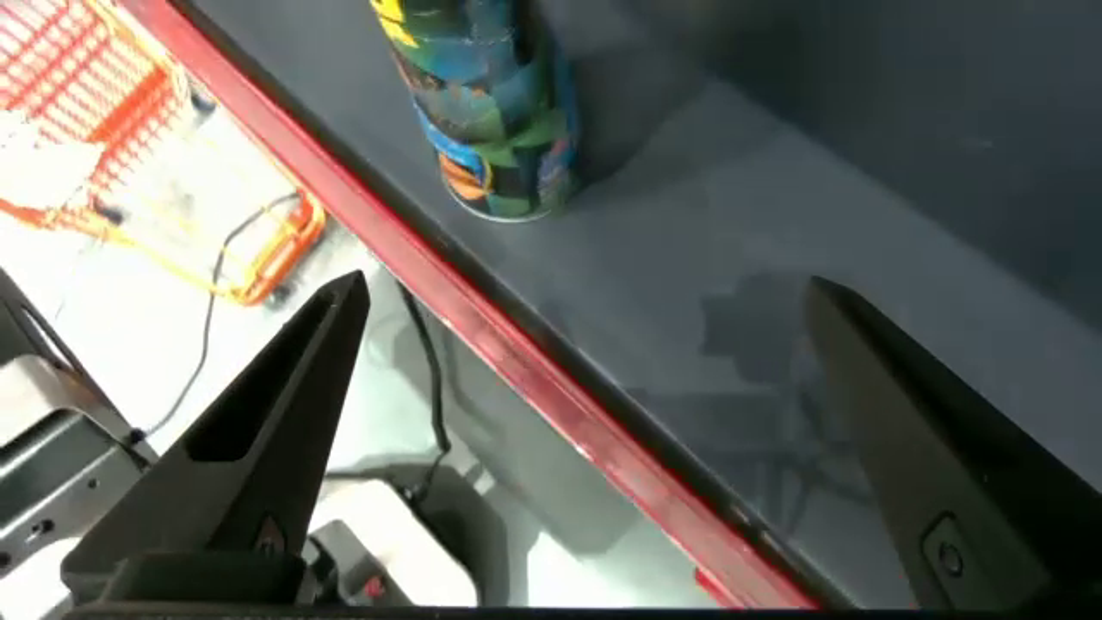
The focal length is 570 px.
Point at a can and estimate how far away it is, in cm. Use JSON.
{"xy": [476, 52], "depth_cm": 16.8}
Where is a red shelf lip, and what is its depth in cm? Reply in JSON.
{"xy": [748, 584], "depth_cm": 21.9}
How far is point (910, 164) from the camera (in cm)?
25.1
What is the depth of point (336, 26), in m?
0.298
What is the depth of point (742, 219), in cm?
25.0
